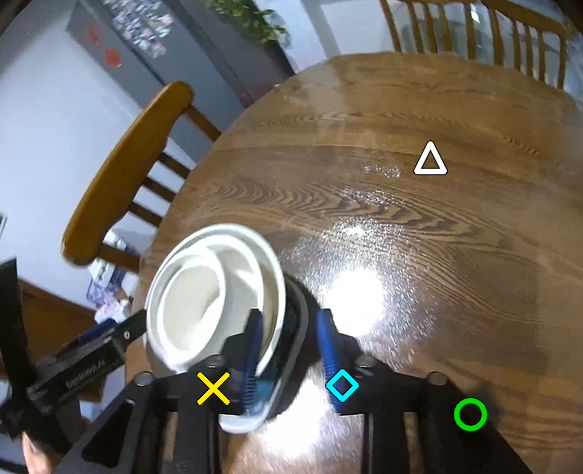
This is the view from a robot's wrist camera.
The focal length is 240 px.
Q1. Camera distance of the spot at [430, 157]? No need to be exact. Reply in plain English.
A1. It's roughly 0.23 m from the lens.

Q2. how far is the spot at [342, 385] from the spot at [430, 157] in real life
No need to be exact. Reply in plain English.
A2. Roughly 0.25 m in a straight line.

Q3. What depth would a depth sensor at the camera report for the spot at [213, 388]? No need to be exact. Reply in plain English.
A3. It's roughly 0.07 m from the lens.

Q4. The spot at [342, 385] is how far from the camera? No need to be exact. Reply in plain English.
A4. I'd say 0.07 m.

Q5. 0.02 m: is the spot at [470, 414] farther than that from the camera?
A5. Yes

